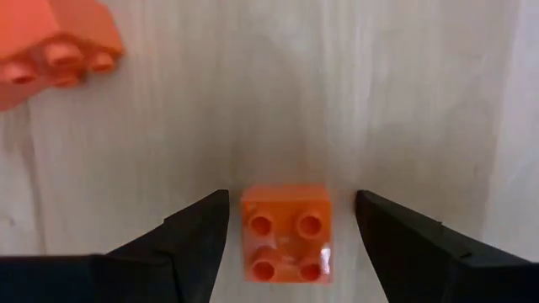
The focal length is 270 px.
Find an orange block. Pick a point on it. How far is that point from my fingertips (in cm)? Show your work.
Where the fingertips would meet: pixel (296, 198), depth ≈ 10.9 cm
Orange block: pixel (285, 210), depth ≈ 8.7 cm
Ahead = object depth - fingertip depth = 8.7 - 10.9 = -2.2 cm
Right of the fingertips ≈ -0.6 cm
Down from the fingertips ≈ 0.0 cm
Distance = √(ahead² + right² + down²) = √((-2.2)² + (-0.6)² + 0.0²) = 2.3 cm
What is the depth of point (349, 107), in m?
0.098
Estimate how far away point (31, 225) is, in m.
0.119
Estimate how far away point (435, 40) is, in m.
0.092
